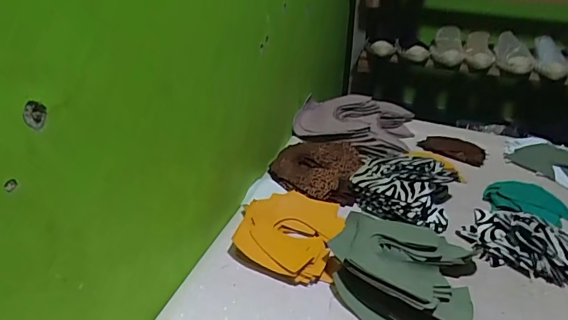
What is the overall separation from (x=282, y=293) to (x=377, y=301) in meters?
0.136

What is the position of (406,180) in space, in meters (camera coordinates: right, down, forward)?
(0.232, 0.038, 0.844)

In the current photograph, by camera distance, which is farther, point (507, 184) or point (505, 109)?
point (505, 109)

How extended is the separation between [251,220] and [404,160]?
0.340 m

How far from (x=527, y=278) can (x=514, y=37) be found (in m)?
0.752

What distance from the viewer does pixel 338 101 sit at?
104.9cm

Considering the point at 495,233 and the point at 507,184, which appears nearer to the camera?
the point at 495,233

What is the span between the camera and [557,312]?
25.32 inches

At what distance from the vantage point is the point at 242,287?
2.131ft

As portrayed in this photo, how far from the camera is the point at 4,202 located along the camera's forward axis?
34.0 cm

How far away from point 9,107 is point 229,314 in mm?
391

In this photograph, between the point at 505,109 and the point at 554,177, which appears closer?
the point at 554,177

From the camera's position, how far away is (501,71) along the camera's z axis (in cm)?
120.4

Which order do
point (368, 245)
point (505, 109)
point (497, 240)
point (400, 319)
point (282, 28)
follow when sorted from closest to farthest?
1. point (400, 319)
2. point (368, 245)
3. point (497, 240)
4. point (282, 28)
5. point (505, 109)

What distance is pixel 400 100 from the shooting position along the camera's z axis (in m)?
1.573

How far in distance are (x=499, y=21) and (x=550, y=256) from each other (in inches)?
38.10

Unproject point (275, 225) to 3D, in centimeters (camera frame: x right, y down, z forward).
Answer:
(-1.5, 10.9, 74.4)

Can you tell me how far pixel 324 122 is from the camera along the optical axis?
3.371 feet

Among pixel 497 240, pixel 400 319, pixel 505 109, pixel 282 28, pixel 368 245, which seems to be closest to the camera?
pixel 400 319

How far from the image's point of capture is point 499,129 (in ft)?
3.898

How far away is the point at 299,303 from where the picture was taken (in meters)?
0.629

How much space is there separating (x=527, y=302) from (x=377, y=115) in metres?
0.531

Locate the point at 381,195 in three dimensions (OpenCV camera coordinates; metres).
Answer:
(0.175, 0.064, 0.794)
